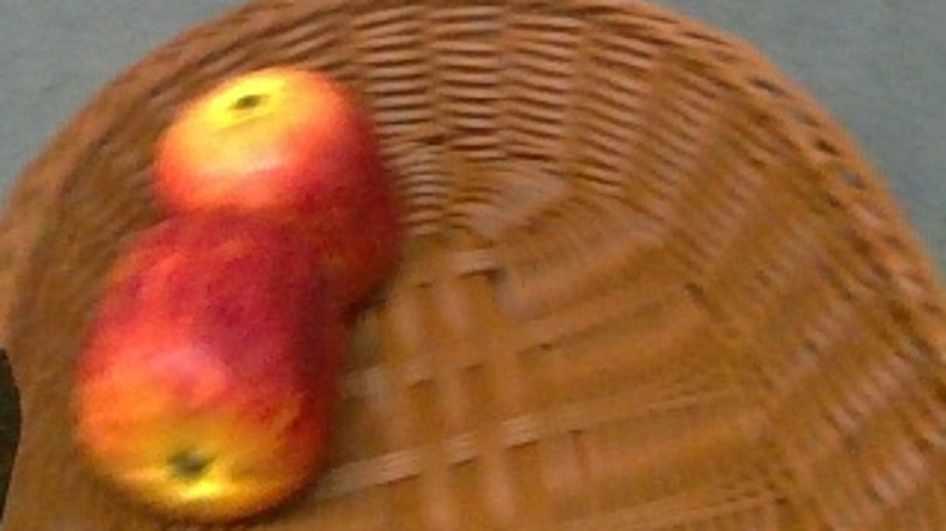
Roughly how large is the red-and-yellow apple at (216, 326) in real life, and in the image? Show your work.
Physical size: about 6.6 cm
Edges: (179, 514), (239, 214)
Apparent size = sqrt((239 - 179)^2 + (514 - 214)^2) = 306 px
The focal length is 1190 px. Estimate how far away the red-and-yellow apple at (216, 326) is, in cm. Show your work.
Distance from the camera = focal length * physical size / apparent size = 1190 * 6.6 / 306 = 25.7 cm
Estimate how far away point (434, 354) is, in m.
0.308
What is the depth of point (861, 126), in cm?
38.4
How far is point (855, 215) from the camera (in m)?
0.270
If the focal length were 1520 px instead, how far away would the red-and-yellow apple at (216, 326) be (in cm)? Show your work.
Distance from the camera = focal length * physical size / apparent size = 1520 * 6.6 / 306 = 32.8 cm
